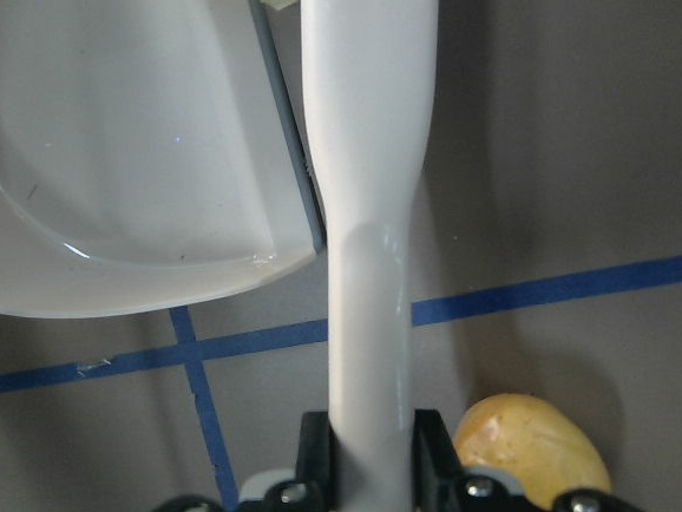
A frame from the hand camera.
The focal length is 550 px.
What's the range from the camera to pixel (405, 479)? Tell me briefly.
Along the camera's viewing axis, pixel (405, 479) is 14.5cm out.
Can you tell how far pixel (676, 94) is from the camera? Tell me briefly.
The camera sees pixel (676, 94) at a depth of 19.4cm.
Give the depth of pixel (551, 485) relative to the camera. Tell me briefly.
The distance between the lens and pixel (551, 485) is 18.5cm.
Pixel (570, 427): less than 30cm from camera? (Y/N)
Y
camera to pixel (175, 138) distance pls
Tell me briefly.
The range from the camera to pixel (175, 138) is 23.7cm.
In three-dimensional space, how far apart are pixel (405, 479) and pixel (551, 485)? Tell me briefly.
The actual distance between pixel (405, 479) and pixel (551, 485) is close to 7.0cm.
